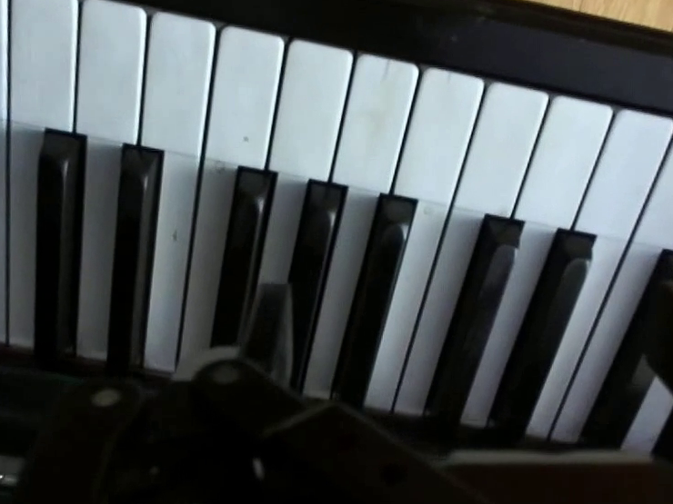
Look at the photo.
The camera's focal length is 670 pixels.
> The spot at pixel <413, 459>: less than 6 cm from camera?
No
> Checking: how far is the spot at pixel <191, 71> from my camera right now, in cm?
Approx. 23.2 cm
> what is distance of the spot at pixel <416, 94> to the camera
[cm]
Approx. 23.4 cm
